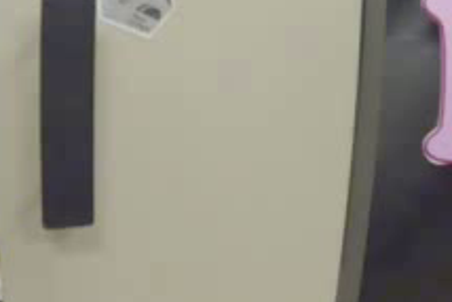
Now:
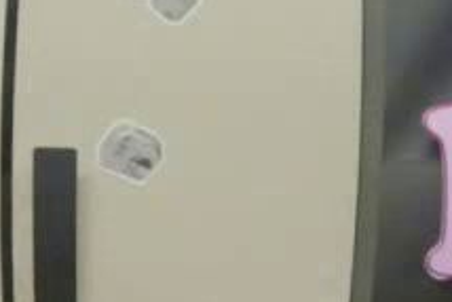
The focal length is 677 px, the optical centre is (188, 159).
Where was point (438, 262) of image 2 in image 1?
[435, 147]
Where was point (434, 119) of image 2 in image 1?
[433, 0]
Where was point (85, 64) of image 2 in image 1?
out of view
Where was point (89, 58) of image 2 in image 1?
out of view
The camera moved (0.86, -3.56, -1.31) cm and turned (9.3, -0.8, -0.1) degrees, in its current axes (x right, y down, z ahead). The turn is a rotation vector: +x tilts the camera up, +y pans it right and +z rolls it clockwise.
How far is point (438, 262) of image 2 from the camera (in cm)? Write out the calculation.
Same point in image 1: (435, 147)
Lens distortion: too large to triangulate
Depth: about 104.8 cm
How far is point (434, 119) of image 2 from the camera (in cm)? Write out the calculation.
Same point in image 1: (433, 0)
Lens distortion: too large to triangulate
Depth: about 105.1 cm
